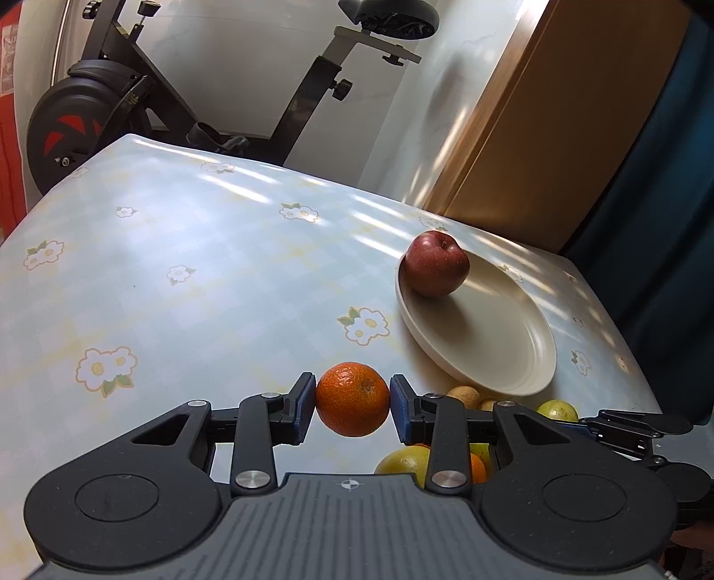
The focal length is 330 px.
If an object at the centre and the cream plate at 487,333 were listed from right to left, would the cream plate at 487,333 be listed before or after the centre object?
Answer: before
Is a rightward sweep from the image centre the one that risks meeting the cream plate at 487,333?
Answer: yes
